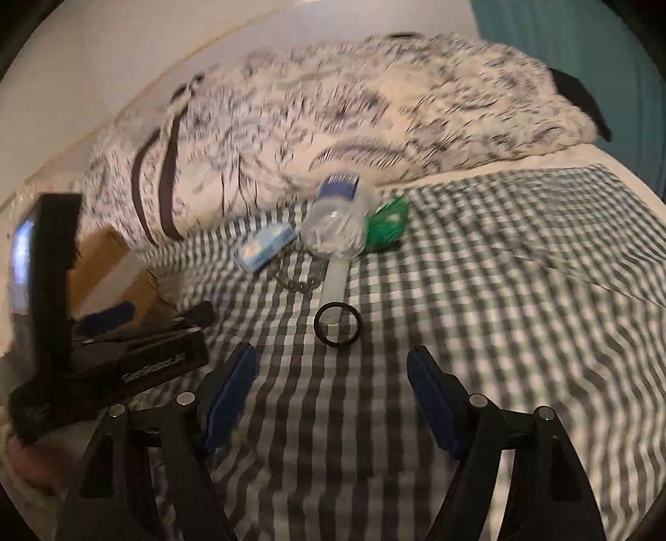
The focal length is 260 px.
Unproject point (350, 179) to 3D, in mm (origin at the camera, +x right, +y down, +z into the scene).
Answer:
(17, -90, 247)

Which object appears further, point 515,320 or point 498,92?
point 498,92

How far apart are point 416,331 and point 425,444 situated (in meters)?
0.08

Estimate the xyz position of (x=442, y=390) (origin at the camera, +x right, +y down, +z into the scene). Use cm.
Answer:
(3.9, 4.2, 7.9)

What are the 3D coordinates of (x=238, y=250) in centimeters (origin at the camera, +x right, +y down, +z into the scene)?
(-11.1, -2.4, 28.8)

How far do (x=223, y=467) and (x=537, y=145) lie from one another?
22.09 inches

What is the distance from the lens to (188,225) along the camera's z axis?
1.224ft

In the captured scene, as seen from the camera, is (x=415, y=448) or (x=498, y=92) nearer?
(x=415, y=448)

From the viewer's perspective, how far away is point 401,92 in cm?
31.2

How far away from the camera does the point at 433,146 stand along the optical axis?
12.11 inches

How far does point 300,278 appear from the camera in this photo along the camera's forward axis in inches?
10.14

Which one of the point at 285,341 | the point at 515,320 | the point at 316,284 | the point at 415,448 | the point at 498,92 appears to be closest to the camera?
the point at 415,448

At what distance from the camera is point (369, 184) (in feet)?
1.09

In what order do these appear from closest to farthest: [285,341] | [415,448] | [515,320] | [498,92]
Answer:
[415,448] → [515,320] → [285,341] → [498,92]

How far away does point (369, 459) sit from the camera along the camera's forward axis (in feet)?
0.39

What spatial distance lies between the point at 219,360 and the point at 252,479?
0.11m

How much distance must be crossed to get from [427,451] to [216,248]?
34.4 cm

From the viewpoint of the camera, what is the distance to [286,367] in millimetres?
185

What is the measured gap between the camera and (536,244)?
18.7cm

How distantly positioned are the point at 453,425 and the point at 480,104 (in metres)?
0.42

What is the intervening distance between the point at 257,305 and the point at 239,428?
0.12 m

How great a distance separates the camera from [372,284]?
223 mm

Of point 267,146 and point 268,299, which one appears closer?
point 268,299
